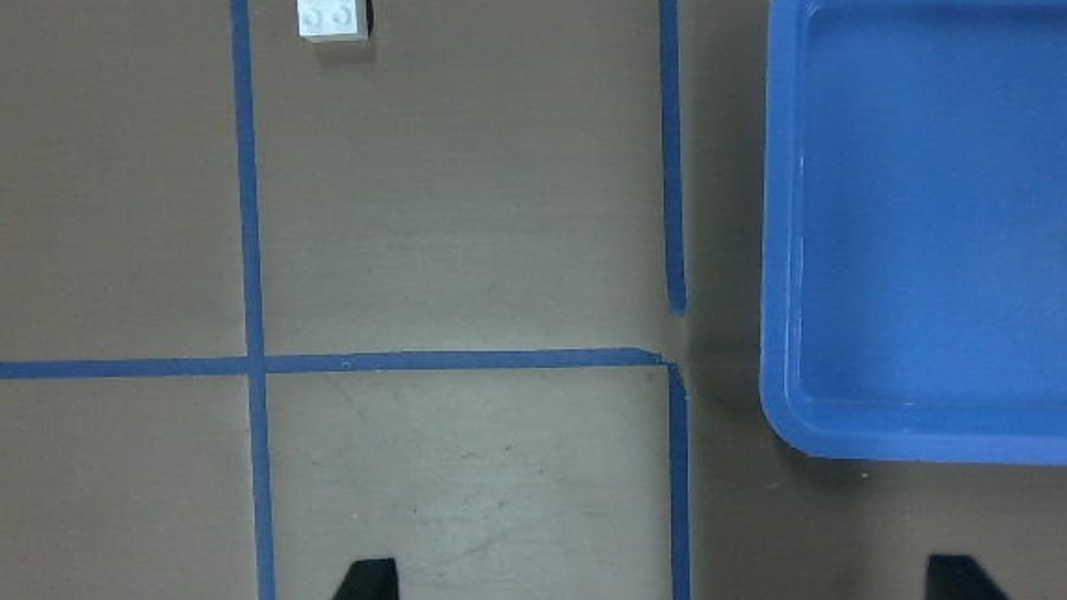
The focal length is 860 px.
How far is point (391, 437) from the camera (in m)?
0.493
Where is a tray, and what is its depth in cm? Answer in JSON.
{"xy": [986, 199], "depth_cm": 46.5}
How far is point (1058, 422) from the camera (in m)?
0.456
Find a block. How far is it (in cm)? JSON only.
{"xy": [331, 6], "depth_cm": 46.6}
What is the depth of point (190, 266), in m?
0.495
